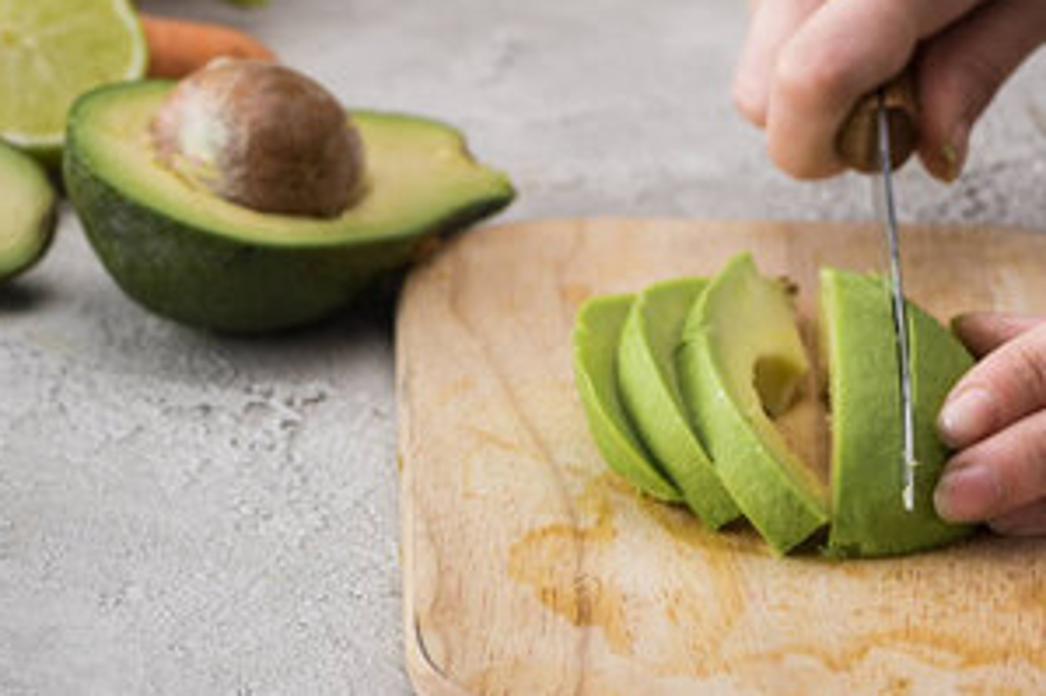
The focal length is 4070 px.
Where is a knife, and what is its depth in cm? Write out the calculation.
Location: (879, 159)
Edge pixels: (883, 89), (911, 508)
Span in the image = sqrt((911 - 883)^2 + (508 - 89)^2) = 420 px
Real span ≈ 8.6 cm
Distance from the camera = focal length * real span / span in the image = 4070 * 8.6 / 420 = 83.3 cm
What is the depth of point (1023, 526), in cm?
75.8
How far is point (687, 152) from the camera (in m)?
0.939
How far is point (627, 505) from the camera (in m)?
0.771
